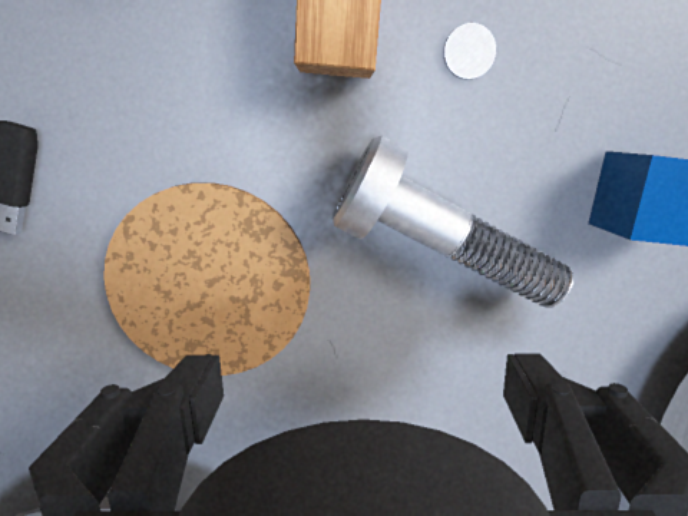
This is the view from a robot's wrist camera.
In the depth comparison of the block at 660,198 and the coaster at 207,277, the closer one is the block.
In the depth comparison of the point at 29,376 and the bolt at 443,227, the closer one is the bolt at 443,227.
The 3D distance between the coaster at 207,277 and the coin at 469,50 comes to 5.5 in.
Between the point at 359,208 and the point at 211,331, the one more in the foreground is the point at 359,208.
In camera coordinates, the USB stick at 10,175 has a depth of 7.4 in.
